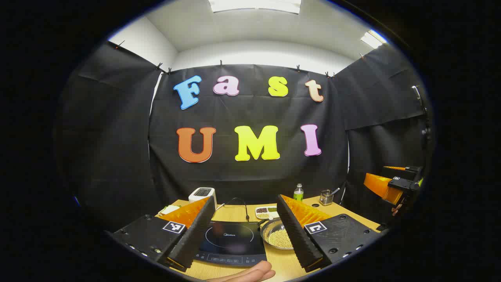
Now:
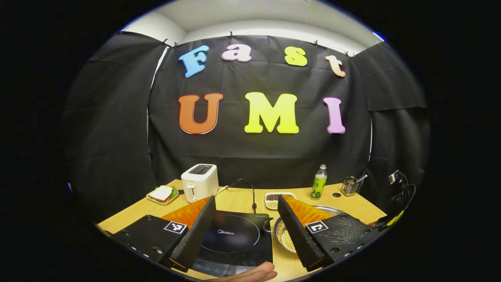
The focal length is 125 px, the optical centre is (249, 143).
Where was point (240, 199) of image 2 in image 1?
[235, 213]
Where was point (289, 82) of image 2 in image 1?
[272, 113]
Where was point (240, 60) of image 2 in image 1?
[229, 94]
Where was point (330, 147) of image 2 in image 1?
[308, 167]
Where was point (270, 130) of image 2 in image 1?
[256, 158]
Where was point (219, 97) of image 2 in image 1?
[212, 131]
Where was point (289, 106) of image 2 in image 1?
[271, 137]
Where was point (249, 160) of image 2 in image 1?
[240, 183]
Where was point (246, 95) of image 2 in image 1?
[235, 129]
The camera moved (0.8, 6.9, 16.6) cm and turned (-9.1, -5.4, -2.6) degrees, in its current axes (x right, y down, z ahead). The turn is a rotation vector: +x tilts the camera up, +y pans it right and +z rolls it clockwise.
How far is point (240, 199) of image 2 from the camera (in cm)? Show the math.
Match in image 1: (235, 213)
Lens distortion: too large to triangulate
Depth by eye ≈ 55.2 cm
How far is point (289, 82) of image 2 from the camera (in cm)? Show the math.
Match in image 1: (272, 113)
Lens distortion: too large to triangulate
Depth by eye ≈ 70.8 cm
